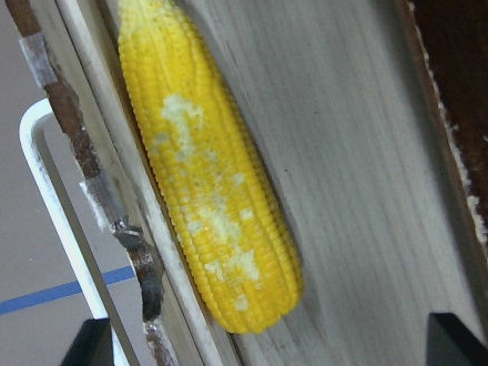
Prompt: Need the left-right offset of the corn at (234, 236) wrt the fingertips. Answer in a sentence.
Response: Lining my fingers up with the corn takes a sideways move of 0.9 cm left.

Prompt: Please tell me the depth of the corn as seen from the camera. Answer in a sentence.
Response: The z-distance from the camera to the corn is 22.9 cm.

